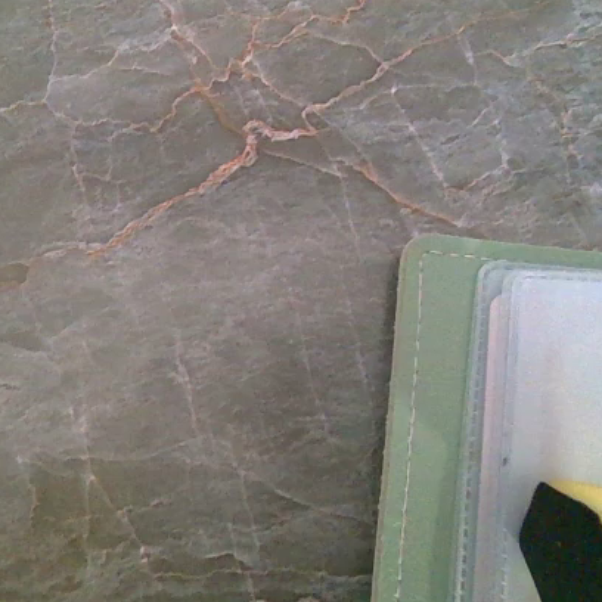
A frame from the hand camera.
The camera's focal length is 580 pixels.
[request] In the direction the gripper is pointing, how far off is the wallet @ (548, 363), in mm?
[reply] 20 millimetres.
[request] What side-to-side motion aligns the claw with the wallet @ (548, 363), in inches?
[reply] Right: 2.1 inches.
